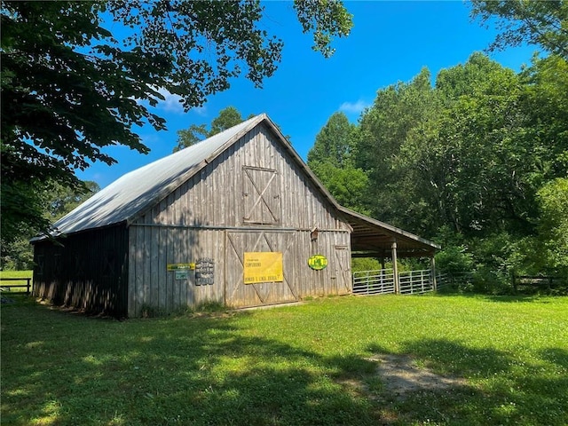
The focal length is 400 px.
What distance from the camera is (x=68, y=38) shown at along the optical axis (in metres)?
7.94

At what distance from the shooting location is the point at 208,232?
516 inches

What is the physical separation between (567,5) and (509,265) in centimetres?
1269

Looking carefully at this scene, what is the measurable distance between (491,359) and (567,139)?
2134 centimetres

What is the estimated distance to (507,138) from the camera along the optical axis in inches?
930

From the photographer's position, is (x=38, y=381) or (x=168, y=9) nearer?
(x=38, y=381)

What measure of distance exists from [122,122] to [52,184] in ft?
11.7

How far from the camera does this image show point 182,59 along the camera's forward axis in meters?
9.57

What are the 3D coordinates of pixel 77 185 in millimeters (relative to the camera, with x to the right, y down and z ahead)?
(-4918, -645, 9469)

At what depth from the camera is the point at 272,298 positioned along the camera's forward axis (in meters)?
14.4

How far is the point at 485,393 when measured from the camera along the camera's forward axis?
4.56 metres

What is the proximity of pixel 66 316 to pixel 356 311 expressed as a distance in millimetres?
8960

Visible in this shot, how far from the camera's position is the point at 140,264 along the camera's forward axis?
1155 cm

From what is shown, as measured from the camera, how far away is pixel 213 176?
44.2ft

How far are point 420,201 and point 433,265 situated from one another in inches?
408

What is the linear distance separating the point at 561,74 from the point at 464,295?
12.5 metres

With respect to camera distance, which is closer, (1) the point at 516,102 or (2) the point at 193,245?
(2) the point at 193,245

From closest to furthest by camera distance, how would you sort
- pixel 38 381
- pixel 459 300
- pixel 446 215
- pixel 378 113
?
pixel 38 381 → pixel 459 300 → pixel 446 215 → pixel 378 113

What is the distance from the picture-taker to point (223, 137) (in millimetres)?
16484

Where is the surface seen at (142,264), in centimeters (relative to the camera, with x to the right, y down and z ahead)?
(-413, 149, 1159)

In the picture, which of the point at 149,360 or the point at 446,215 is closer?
the point at 149,360

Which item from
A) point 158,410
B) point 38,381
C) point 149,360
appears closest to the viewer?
point 158,410

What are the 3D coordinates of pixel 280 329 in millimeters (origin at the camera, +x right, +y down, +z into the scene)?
(-89, 2586, 8805)
